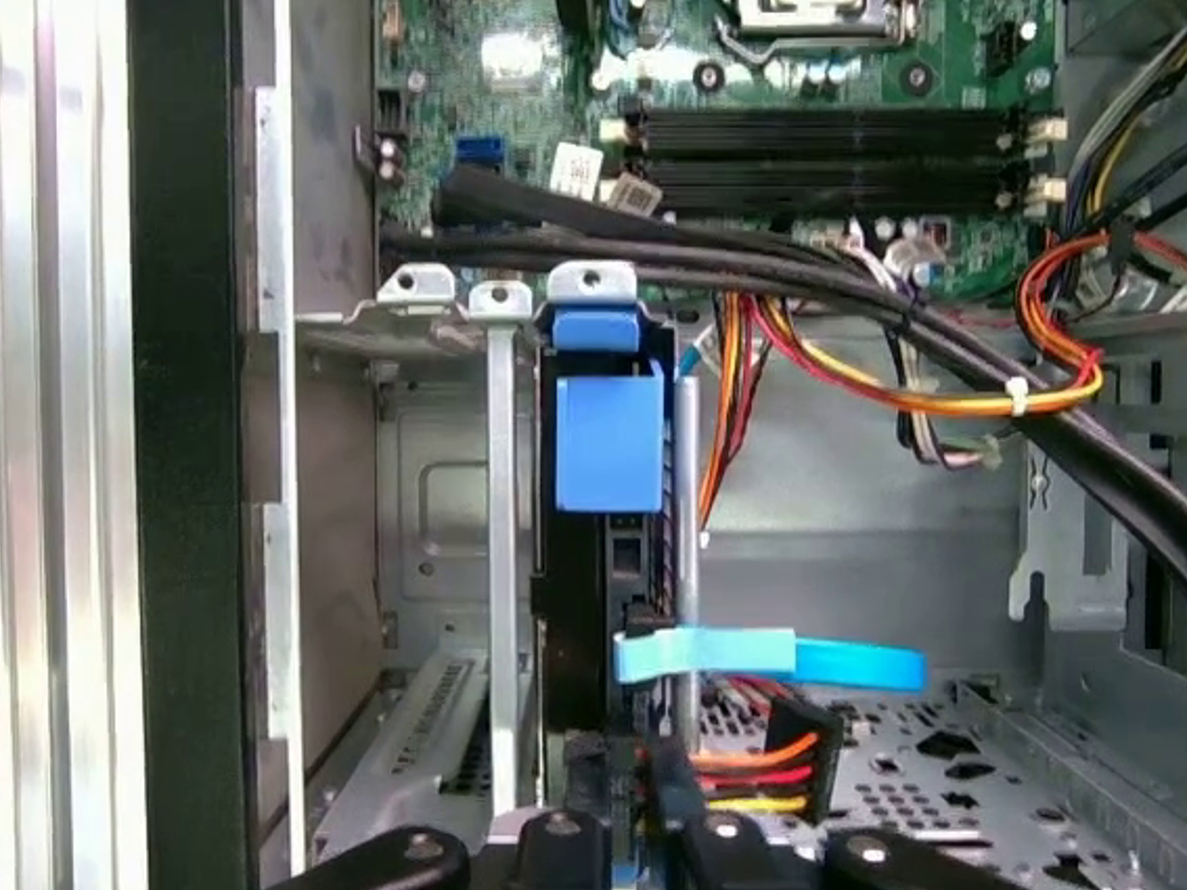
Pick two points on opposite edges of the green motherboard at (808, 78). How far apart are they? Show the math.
Real size ≈ 24.5 cm
Endpoints: (377, 78), (1051, 78)
Size in the image = 1051 - 377 = 674 px
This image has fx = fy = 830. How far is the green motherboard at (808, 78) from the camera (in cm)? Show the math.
Depth = focal length × real size / size in the image = 830 × 24.5 / 674 = 30.2 cm
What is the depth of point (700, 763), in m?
0.16
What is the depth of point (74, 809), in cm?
33.4
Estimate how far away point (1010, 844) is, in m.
0.21
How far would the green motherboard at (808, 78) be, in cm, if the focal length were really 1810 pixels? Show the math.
Depth = focal length × real size / size in the image = 1810 × 24.5 / 674 = 65.8 cm
